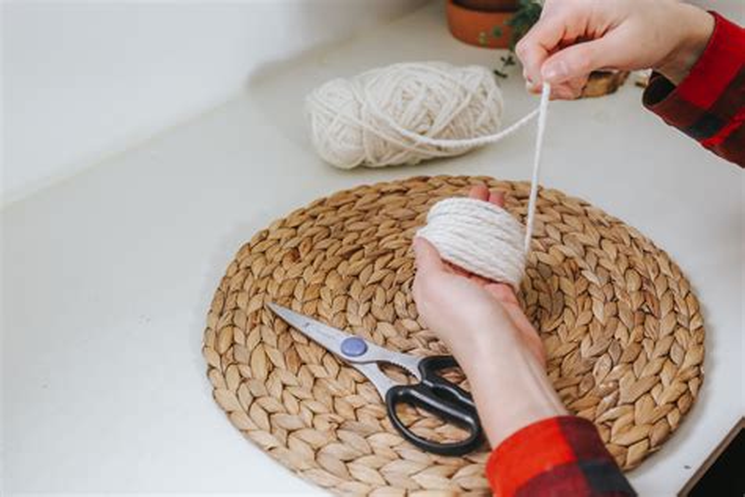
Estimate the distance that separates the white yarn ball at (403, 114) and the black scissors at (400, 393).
About 35.0 cm.

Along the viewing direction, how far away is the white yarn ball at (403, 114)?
About 119.6 cm.

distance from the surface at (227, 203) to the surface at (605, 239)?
About 35.7 cm.

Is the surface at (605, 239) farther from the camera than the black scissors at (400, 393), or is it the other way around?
The surface at (605, 239).

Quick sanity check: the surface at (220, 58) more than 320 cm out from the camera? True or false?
False.

